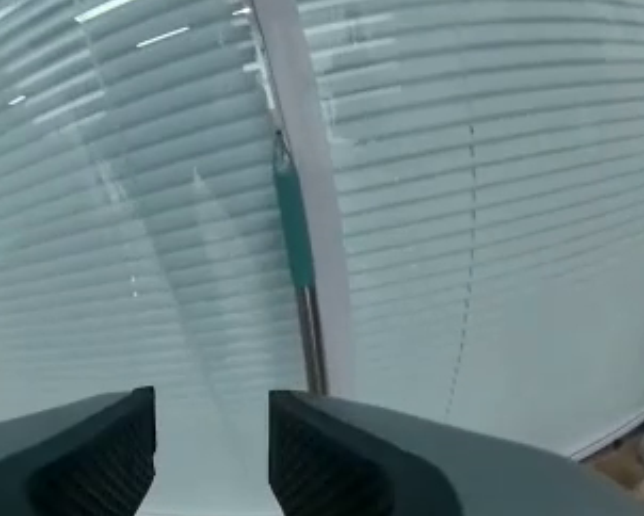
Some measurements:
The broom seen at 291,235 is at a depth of 292 millimetres.
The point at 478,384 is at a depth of 460 millimetres.
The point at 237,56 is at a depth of 232 millimetres.
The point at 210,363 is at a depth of 364 millimetres.
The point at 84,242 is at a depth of 268 millimetres.
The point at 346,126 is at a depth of 276 millimetres.
